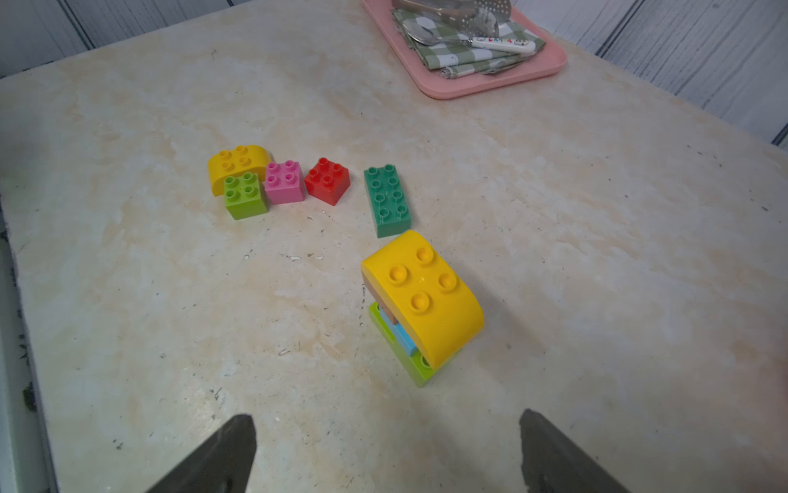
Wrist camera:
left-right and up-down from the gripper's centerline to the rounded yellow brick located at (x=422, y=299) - 1.4 centimeters to the right; 1.8 centimeters up
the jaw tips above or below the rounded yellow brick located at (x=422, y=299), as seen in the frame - below
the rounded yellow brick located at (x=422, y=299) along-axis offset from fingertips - 4.2 centimeters
